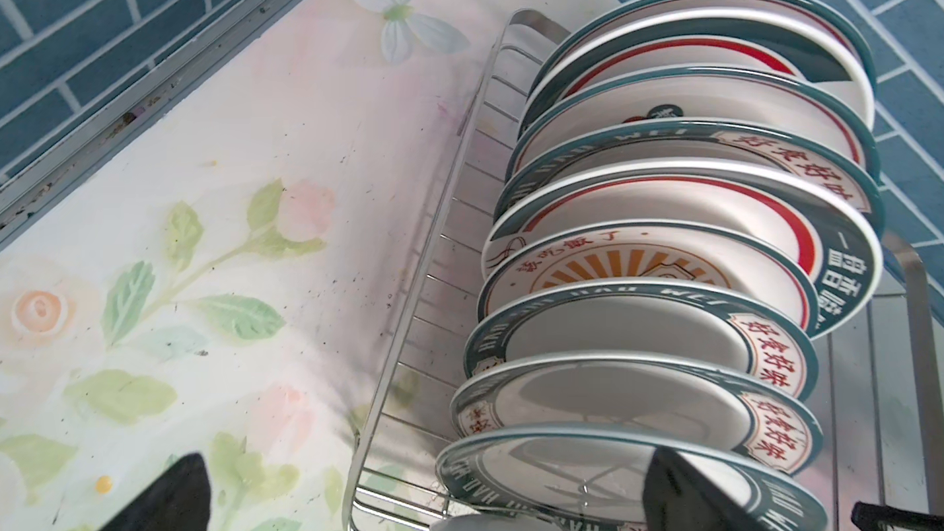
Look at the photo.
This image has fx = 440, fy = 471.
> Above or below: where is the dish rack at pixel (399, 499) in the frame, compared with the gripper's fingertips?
below
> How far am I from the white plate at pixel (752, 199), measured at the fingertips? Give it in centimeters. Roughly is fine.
21 cm
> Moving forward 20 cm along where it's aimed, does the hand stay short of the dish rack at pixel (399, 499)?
no
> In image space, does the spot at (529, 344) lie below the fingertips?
no
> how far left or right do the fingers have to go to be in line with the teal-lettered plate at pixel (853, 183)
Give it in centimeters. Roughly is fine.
right: 21 cm
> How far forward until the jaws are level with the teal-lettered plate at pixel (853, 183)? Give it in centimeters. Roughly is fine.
13 cm
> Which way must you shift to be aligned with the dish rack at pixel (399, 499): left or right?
left
